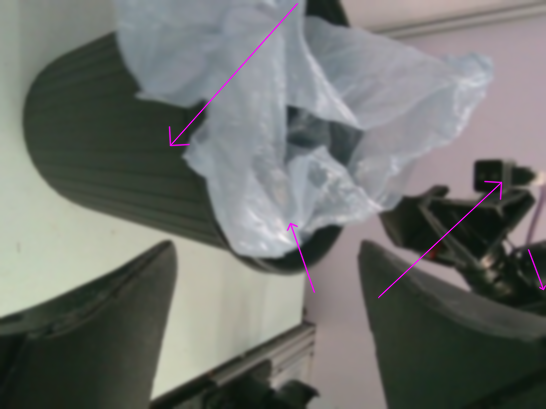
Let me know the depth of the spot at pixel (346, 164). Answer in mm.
Around 329 mm.
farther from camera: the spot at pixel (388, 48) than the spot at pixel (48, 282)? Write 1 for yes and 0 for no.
0
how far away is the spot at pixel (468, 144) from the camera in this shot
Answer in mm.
Around 771 mm.
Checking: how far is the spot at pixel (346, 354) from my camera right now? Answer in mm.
Around 914 mm.
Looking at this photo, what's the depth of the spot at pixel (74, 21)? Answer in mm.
Around 394 mm.
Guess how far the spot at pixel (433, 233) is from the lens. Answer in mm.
Around 424 mm.
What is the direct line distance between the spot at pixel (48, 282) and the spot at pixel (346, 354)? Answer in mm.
Around 734 mm.
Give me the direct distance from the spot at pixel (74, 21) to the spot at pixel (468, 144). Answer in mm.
Around 736 mm.
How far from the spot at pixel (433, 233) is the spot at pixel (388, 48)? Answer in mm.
Around 235 mm.
